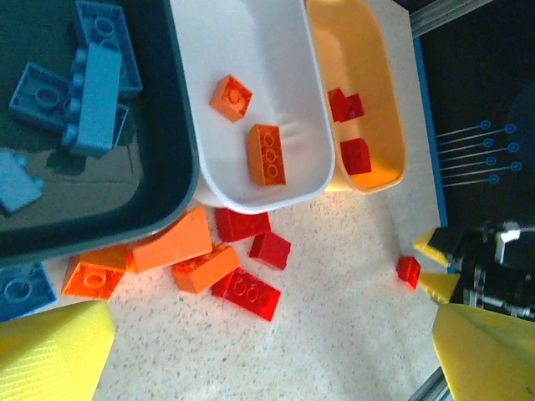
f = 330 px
Input: If the red lego at (240, 287) and the light blue lego at (99, 22) were both pushed leftward across the camera's view, which of the light blue lego at (99, 22) or the red lego at (240, 287) would be in the lead?
Output: The light blue lego.
Input: To separate the light blue lego at (99, 22) from the orange lego at (264, 146) by inserting the gripper between them, on which side of the orange lego at (264, 146) does it enter in the image, left or right?
Output: Left.
Input: If the robot must leave behind whichever item appears nearer the bottom of the photo, which of the light blue lego at (99, 22) or the red lego at (240, 287) does it take?
Output: The light blue lego.
Input: If y grows downward from the top of the photo, does the light blue lego at (99, 22) have a bigger y than the orange lego at (264, 146)?
Output: No.
